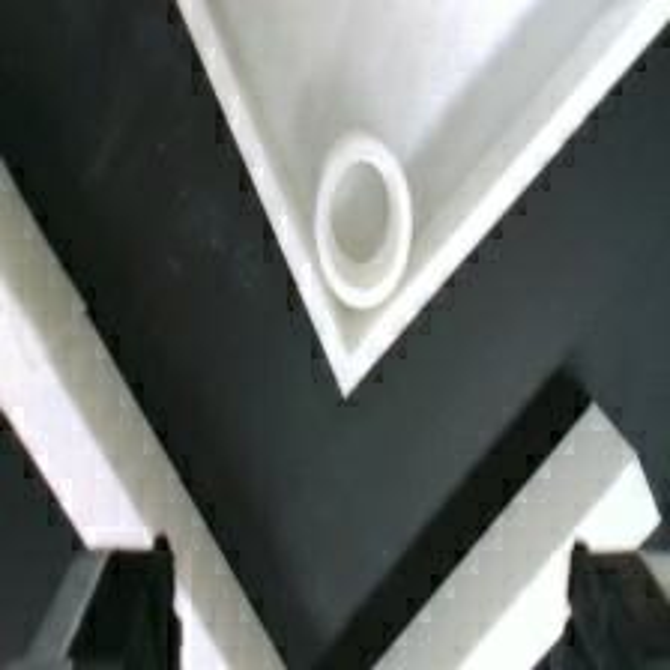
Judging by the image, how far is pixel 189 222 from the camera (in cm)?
18.4

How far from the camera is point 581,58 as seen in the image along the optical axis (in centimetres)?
16.7

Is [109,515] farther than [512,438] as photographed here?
No

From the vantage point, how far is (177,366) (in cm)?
19.4

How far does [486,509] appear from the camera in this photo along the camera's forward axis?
0.692 feet

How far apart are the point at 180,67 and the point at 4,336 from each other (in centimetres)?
7.9

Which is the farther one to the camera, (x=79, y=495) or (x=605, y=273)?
(x=605, y=273)

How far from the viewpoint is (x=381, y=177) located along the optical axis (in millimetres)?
185

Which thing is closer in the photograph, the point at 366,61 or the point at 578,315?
the point at 366,61

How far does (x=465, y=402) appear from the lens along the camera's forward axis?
202mm

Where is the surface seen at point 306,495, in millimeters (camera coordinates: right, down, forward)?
(-15, 41, 206)

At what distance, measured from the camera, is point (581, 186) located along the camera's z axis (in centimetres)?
18.9

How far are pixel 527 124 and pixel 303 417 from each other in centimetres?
10.7

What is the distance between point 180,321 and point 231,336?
0.80 inches

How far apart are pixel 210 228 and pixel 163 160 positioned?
0.022 metres

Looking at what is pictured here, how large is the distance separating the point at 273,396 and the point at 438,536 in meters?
0.082

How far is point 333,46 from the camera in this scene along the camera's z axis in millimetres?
174

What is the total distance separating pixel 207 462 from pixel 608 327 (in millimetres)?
172

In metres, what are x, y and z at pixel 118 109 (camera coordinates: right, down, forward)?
(-0.082, -0.046, 0.176)

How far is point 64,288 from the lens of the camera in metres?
0.181

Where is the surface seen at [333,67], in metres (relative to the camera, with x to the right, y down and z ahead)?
(-0.002, -0.055, 0.175)
